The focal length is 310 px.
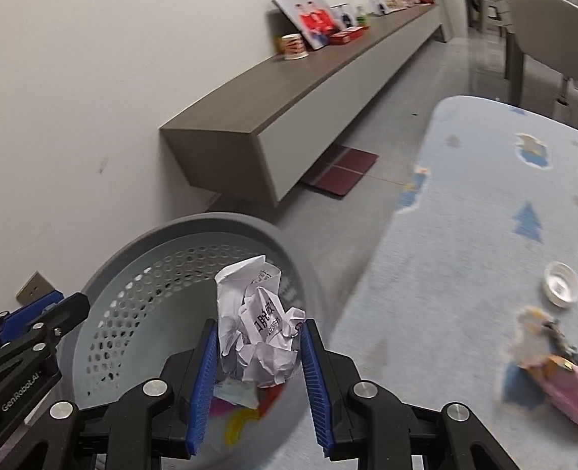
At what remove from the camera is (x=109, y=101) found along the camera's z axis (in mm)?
590

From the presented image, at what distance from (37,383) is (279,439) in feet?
0.460

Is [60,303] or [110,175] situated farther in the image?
[110,175]

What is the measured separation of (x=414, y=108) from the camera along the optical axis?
4.294ft

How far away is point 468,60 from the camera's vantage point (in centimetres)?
182.4

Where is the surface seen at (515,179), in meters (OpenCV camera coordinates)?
(0.262, -0.068, 0.286)

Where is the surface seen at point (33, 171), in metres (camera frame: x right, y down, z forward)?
(-0.533, -0.149, 0.484)

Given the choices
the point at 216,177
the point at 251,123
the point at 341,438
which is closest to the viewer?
the point at 341,438

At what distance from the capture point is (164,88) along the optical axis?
0.700 m

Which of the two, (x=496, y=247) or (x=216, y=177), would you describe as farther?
(x=216, y=177)

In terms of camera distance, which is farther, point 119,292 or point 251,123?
point 251,123

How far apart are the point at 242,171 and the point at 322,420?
2.128ft

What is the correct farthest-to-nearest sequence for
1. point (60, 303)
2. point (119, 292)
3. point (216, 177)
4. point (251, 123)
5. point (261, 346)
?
point (216, 177)
point (251, 123)
point (119, 292)
point (60, 303)
point (261, 346)

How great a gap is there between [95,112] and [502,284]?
0.777 meters

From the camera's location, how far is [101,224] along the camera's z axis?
2.169ft

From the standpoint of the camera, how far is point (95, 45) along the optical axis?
0.507 meters

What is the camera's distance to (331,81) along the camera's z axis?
770 millimetres

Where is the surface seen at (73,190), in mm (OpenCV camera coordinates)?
(-484, -111, 579)

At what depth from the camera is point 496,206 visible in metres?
0.266

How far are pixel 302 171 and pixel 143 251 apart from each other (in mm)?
529

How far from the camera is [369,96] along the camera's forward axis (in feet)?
3.324

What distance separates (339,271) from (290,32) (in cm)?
91.3

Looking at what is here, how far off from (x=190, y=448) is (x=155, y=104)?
2.653ft
